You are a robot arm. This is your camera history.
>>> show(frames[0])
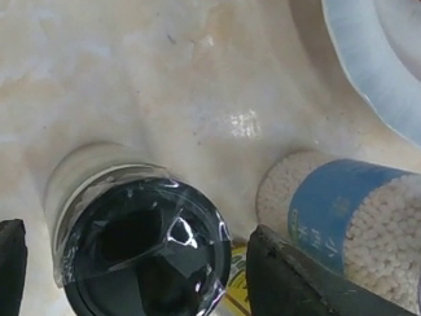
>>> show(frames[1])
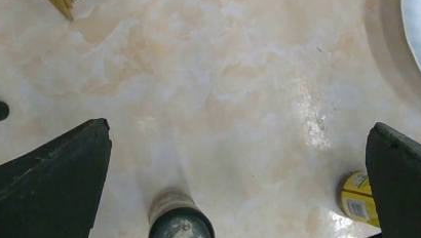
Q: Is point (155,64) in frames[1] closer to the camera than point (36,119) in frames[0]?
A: no
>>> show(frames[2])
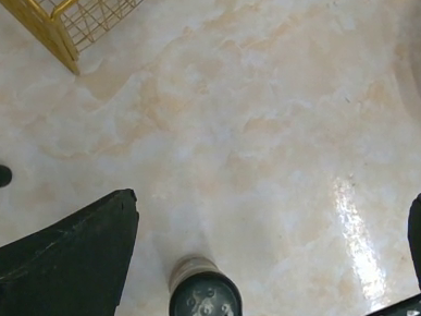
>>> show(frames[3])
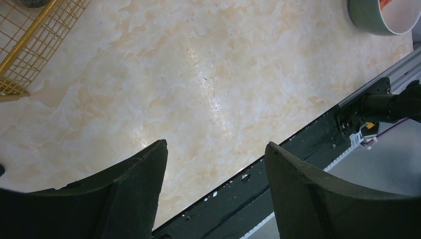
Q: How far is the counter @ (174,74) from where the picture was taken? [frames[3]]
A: around 31.6 cm
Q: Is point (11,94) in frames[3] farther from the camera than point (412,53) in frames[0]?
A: no
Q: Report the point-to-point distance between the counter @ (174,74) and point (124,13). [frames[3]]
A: around 10.1 cm
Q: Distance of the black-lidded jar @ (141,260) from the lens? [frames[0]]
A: around 18.8 cm
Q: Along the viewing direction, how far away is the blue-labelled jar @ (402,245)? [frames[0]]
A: around 21.0 cm
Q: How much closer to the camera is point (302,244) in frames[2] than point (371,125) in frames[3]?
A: 15.5 cm
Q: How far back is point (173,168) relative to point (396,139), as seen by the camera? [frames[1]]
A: around 26.3 cm
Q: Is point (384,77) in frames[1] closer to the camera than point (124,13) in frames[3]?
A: no
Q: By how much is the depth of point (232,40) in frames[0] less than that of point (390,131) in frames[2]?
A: 9.1 cm
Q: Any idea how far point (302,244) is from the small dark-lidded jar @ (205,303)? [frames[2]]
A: around 14.0 cm
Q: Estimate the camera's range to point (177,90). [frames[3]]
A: around 32.2 cm
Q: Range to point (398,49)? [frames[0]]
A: around 32.3 cm
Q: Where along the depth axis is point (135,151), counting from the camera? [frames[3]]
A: around 30.8 cm
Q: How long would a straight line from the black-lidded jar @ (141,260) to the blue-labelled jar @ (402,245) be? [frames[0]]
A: around 9.4 cm
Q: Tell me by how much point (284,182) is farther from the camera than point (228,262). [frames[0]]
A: around 10.0 cm
